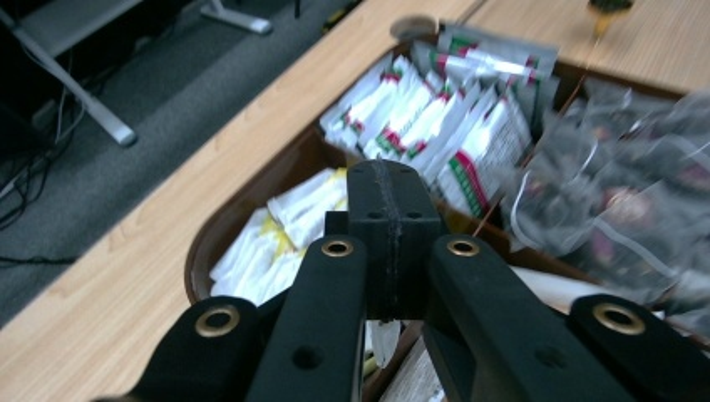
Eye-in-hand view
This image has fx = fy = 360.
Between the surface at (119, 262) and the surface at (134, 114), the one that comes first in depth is the surface at (119, 262).
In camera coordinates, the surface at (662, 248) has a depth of 15.5 cm.
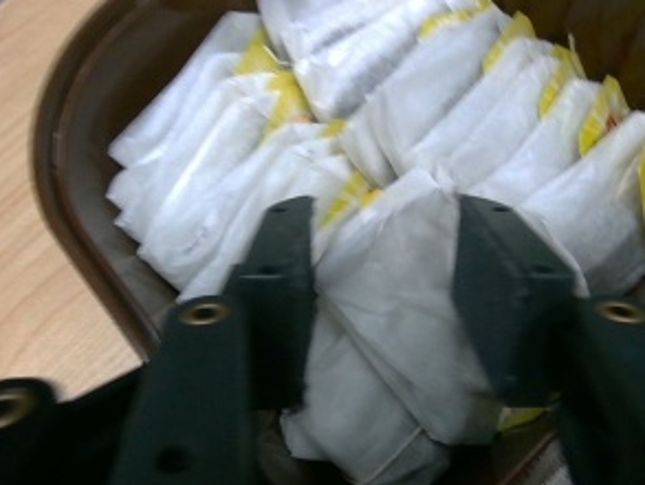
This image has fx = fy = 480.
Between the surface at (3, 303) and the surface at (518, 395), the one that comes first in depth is the surface at (518, 395).
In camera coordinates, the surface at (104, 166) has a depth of 11.8 cm.
